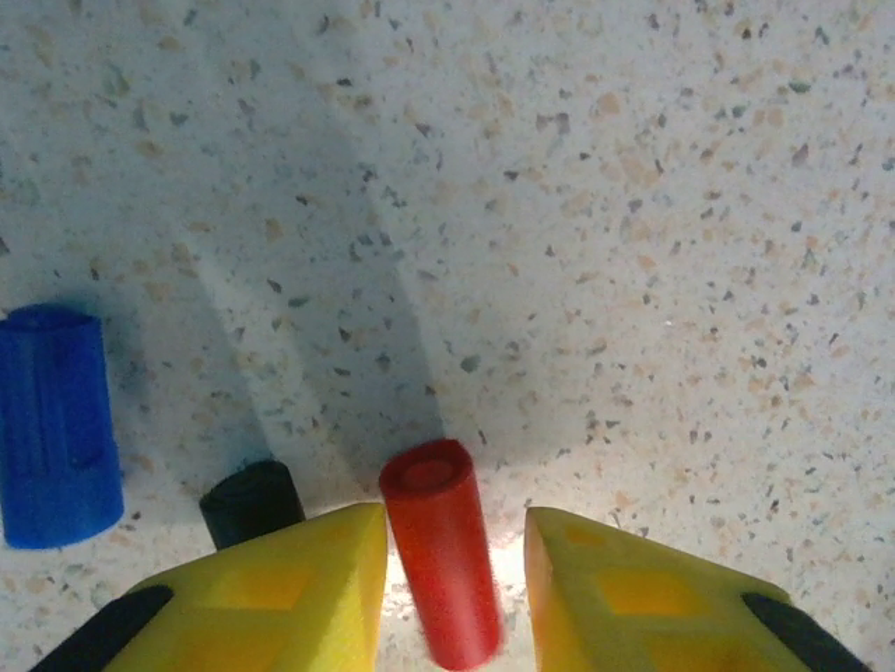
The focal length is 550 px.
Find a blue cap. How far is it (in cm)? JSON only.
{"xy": [53, 424], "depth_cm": 7.8}
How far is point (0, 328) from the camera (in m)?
0.076
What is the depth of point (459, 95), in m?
0.087
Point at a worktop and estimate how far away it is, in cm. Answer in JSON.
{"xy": [629, 210], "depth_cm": 9.7}
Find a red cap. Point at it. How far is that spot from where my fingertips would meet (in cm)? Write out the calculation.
Where the fingertips would meet: at (454, 535), depth ≈ 9.3 cm
Red cap: at (441, 552), depth ≈ 9.0 cm
Ahead = object depth − fingertip depth = 9.0 − 9.3 = -0.3 cm
Right of the fingertips ≈ -0.2 cm
Down from the fingertips ≈ 0.2 cm
Total distance = √(ahead² + right² + down²) = √((-0.3)² + (-0.2)² + 0.2²) = 0.4 cm
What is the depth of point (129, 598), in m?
0.061
